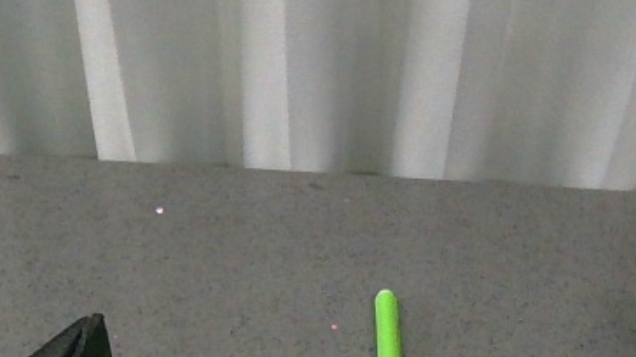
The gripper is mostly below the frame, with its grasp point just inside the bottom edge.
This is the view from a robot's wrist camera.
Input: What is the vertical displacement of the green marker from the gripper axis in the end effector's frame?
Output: down by 24.9 cm
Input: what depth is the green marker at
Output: about 46.0 cm
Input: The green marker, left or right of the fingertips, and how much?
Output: right by 3.6 cm
